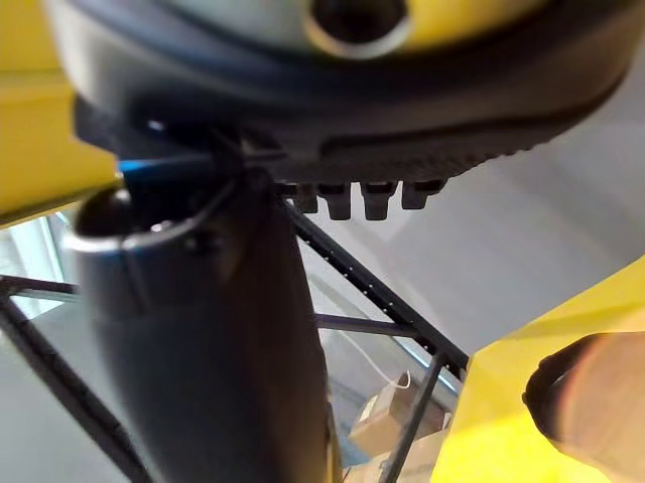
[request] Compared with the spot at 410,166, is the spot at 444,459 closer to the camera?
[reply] no
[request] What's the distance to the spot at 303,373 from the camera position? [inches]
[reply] 2.6 in
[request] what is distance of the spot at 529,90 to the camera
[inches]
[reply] 2.0 in
